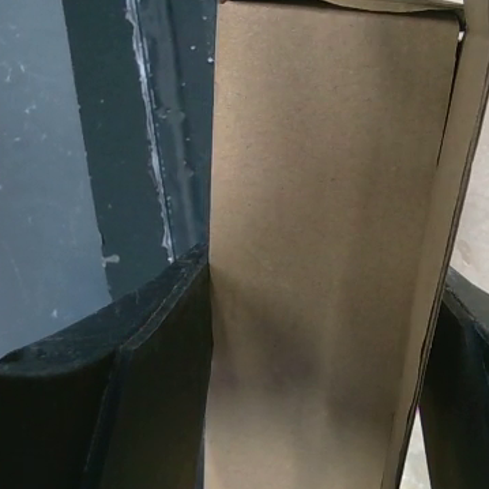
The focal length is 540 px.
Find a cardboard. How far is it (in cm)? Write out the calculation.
Location: (348, 120)
Edges: (213, 173), (465, 182)
Size in pixels = √((465 - 213)² + (182 - 173)²) = 252 px
True size ≈ 5.3 cm
Distance from the camera = focal length × true size / size in pixels = 540 × 5.3 / 252 = 11.4 cm
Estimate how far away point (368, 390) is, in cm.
12.3
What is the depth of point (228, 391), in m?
0.131
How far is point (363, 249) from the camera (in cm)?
11.5
